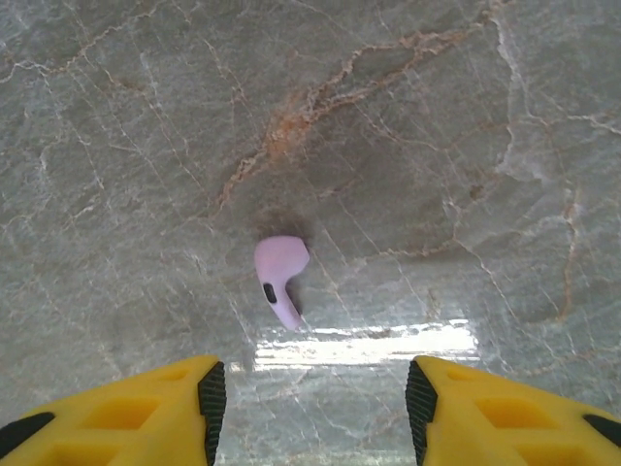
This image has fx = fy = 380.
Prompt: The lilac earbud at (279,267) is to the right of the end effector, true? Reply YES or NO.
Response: NO

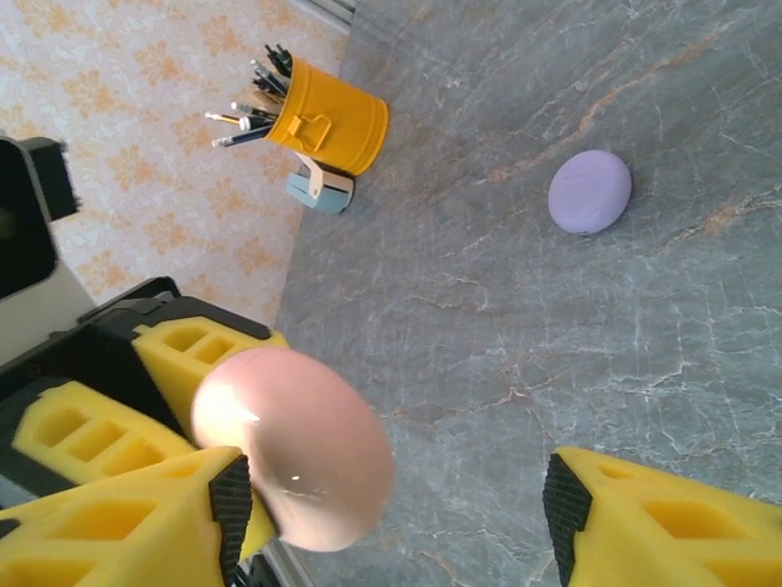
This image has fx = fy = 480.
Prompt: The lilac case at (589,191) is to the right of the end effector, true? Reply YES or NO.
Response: YES

